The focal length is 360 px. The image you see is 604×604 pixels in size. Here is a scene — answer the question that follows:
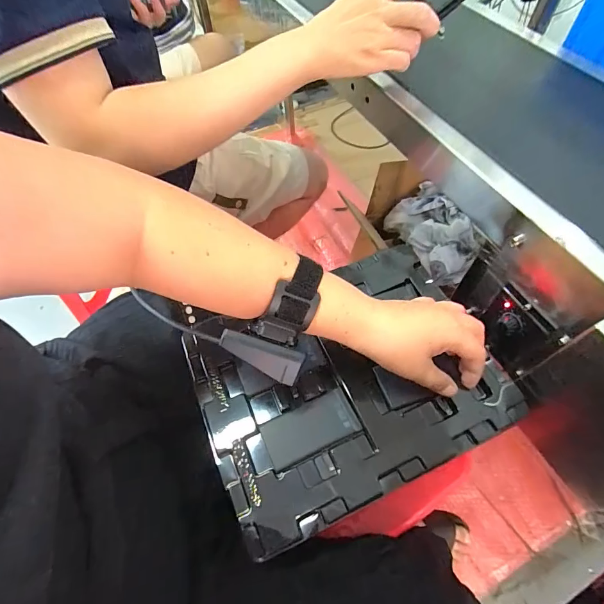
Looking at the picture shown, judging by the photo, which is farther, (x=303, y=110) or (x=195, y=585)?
(x=303, y=110)

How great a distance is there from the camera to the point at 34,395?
0.170 meters

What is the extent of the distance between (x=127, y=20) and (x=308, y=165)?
0.449 meters

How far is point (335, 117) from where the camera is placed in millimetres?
1794

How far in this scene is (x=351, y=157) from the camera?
159.2 centimetres

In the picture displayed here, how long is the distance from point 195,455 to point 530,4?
1060mm

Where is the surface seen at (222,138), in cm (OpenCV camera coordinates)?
(-9.1, -18.8, 41.2)

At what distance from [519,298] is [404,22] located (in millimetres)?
302

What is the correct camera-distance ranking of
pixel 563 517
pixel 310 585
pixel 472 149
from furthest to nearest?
pixel 563 517
pixel 472 149
pixel 310 585

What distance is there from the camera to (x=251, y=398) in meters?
0.347

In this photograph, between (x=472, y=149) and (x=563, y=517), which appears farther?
(x=563, y=517)

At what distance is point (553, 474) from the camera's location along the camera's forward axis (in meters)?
0.854

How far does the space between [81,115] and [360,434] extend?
40.8cm

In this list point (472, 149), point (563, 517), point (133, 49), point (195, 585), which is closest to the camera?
point (195, 585)

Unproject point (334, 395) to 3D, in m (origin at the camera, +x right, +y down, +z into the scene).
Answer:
(0.031, 0.090, 0.344)

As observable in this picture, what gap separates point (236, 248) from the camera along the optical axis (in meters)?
0.251

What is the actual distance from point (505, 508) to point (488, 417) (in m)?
0.708

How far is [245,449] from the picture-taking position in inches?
12.66

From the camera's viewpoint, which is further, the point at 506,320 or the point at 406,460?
the point at 506,320

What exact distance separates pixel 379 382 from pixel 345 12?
389 millimetres

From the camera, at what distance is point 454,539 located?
67.4 centimetres

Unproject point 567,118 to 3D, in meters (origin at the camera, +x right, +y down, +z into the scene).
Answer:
(0.350, -0.242, 0.473)

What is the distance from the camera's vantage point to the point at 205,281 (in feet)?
0.839
